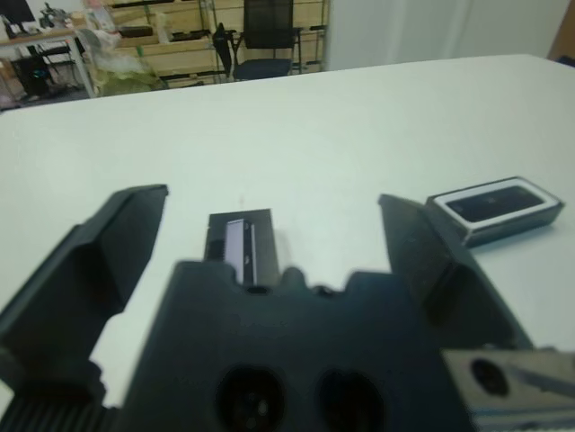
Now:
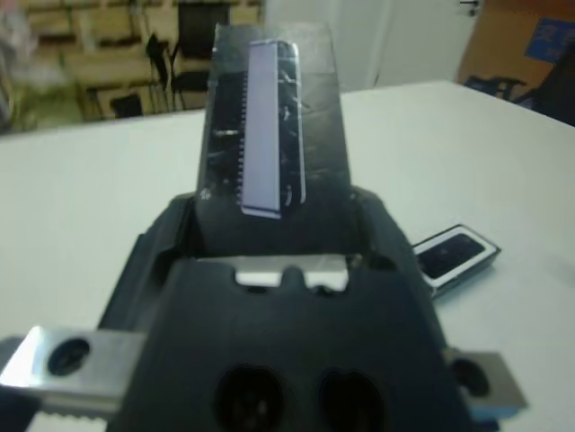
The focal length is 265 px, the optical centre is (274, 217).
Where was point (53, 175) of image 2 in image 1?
[114, 127]
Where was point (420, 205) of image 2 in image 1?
[474, 163]
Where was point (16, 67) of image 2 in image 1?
[101, 56]
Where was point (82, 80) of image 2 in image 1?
[156, 69]
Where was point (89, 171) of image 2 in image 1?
[144, 125]
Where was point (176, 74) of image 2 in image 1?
[239, 61]
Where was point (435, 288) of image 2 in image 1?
[471, 230]
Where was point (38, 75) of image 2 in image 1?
[119, 63]
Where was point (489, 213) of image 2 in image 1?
[558, 176]
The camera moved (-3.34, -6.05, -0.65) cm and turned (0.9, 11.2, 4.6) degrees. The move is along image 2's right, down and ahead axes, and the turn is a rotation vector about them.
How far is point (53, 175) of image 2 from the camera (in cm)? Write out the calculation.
Same point in image 1: (114, 127)
Lens distortion: small
Without the rotation = (114, 127) rotated by (-0.9, -11.2, -4.6) degrees = (26, 135)
Disparity in y = 135 - 175 = -40 px
Pixels from centre = 135 - 217 = -82 px
Depth = (focal length * move down - pixels from centre * move ahead) / disparity = (265 * (-6.05) - (-82) * (-0.65)) / (-40) = (-1603.25 - 53.3) / (-40) = -1656.55 / (-40) = 41.4 cm
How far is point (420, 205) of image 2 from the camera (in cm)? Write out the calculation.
Same point in image 1: (474, 163)
Lens distortion: small
Without the rotation = (474, 163) rotated by (-0.9, -11.2, -4.6) degrees = (398, 161)
Disparity in y = 161 - 205 = -44 px
Pixels from centre = 161 - 217 = -56 px
Depth = (focal length * move down - pixels from centre * move ahead) / disparity = (265 * (-6.05) - (-56) * (-0.65)) / (-44) = (-1603.25 - 36.4) / (-44) = -1639.65 / (-44) = 37.3 cm
